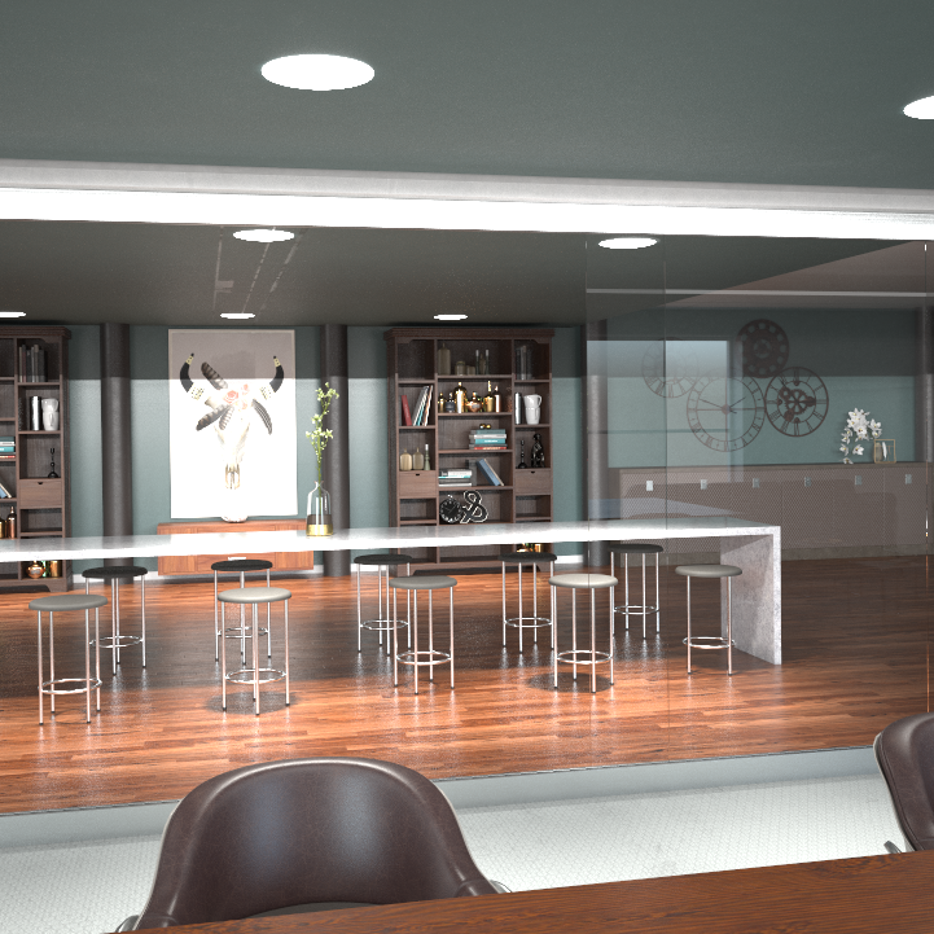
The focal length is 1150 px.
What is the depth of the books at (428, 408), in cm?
934.1
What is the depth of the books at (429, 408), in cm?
934.3
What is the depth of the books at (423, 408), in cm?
933.8
